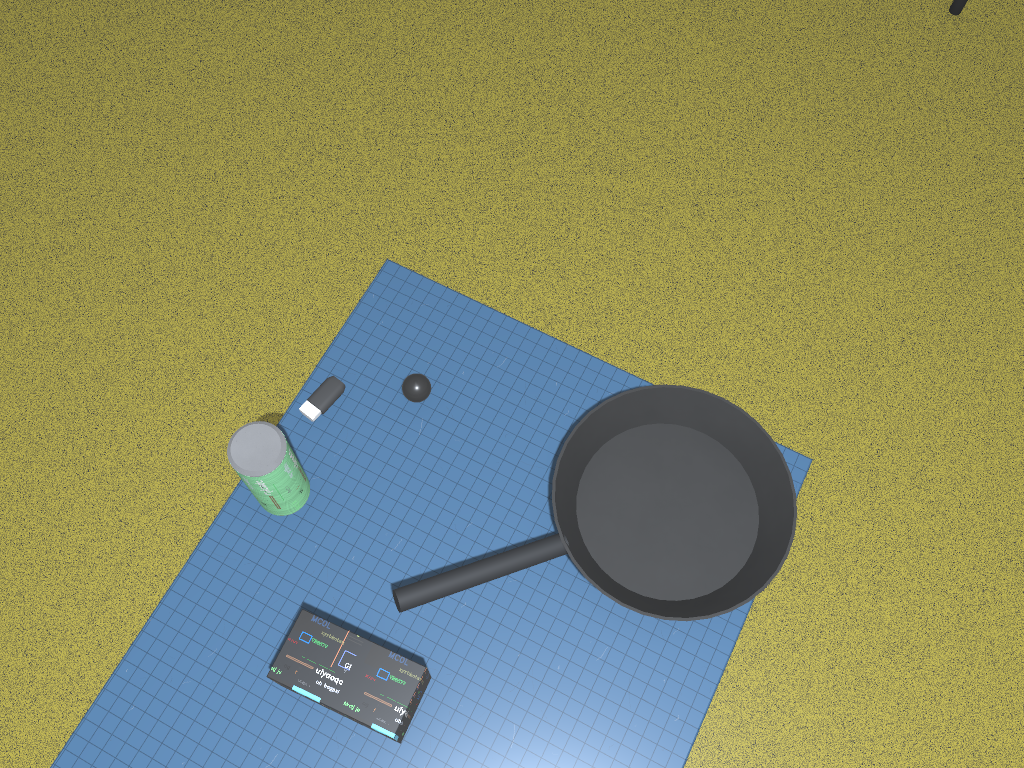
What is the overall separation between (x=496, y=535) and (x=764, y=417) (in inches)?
41.04

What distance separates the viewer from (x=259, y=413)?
1.887 m

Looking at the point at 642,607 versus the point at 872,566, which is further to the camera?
the point at 872,566

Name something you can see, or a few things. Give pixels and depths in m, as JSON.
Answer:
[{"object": "ball", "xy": [416, 387], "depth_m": 1.024}, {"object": "plug", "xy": [322, 398], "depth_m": 1.034}]

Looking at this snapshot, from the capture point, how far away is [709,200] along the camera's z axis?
2.099 m

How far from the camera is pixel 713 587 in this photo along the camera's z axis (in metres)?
0.972

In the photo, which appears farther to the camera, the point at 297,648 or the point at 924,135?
the point at 924,135

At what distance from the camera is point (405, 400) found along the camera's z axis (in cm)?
105.0

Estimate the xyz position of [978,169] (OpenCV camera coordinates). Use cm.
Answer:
(101.2, -46.5, 214.3)

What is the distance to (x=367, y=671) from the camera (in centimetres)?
86.8

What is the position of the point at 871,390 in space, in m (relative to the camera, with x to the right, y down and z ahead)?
(0.702, 0.013, 1.929)

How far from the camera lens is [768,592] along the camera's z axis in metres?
1.768

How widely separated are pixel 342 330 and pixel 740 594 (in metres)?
0.500

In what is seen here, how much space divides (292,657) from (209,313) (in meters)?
1.233

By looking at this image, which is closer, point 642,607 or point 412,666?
point 412,666

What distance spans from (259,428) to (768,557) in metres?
0.499

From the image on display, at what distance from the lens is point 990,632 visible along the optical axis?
5.730 ft

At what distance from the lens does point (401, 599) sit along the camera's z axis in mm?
891
